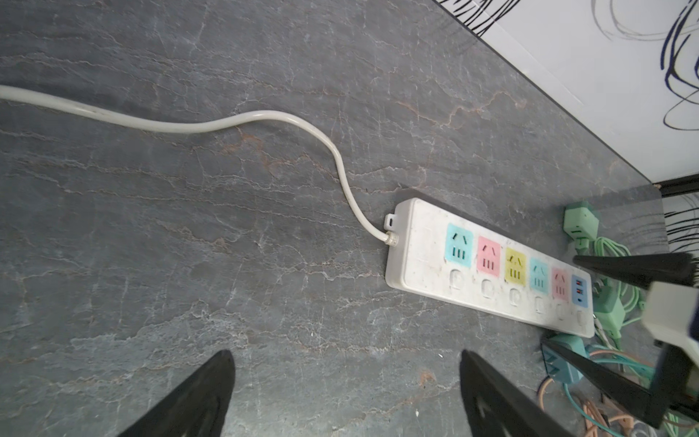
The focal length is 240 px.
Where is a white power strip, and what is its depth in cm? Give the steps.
Location: (452, 261)
Opposite edges: (480, 309), (500, 234)
Span in the image = √((500 - 480)² + (309 - 234)²) = 78 px
Actual span ≈ 8.0 cm
Depth = focal length · actual span / span in the image = 240 · 8.0 / 78 = 24.6 cm
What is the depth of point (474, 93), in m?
0.338
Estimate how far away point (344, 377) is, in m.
0.202
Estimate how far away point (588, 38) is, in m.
0.375
